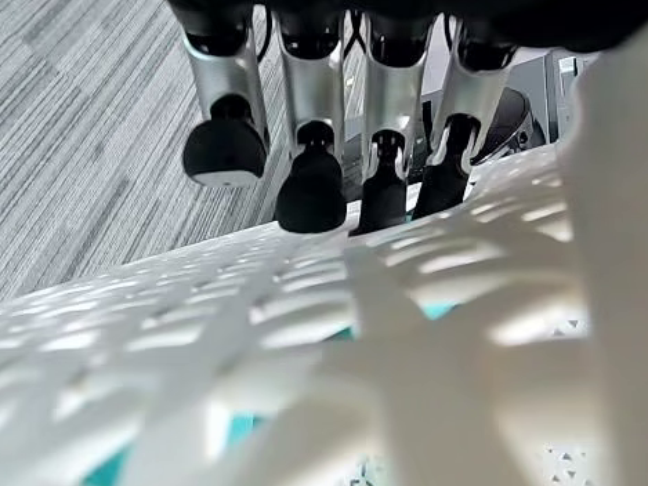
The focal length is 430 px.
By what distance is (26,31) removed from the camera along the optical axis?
0.687 m

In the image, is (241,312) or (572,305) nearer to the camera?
(572,305)

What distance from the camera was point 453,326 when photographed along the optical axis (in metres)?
0.100

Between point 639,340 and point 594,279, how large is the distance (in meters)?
0.018

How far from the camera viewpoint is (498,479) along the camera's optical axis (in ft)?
0.214

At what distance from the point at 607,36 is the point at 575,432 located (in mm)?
78

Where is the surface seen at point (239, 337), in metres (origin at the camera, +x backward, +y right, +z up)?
(-0.130, -0.024, -0.028)

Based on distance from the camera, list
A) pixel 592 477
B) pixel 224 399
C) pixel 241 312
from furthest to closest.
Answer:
pixel 241 312, pixel 224 399, pixel 592 477

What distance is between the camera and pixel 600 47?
3.31 inches

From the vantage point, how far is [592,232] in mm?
112

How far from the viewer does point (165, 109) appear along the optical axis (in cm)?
86.1

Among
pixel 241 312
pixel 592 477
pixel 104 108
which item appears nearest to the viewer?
pixel 592 477

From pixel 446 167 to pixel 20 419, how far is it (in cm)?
14.9

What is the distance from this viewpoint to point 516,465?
0.217ft

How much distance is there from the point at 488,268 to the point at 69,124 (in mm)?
768

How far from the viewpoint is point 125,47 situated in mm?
813

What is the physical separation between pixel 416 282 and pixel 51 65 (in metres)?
0.785

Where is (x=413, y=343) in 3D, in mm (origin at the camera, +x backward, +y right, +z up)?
(-99, 21, -24)

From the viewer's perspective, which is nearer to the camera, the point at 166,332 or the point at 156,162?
the point at 166,332

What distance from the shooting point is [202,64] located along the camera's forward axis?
110 mm

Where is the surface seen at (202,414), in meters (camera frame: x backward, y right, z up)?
(-0.100, -0.026, -0.038)

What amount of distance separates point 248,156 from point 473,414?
7.9cm

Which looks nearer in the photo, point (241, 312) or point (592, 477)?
point (592, 477)
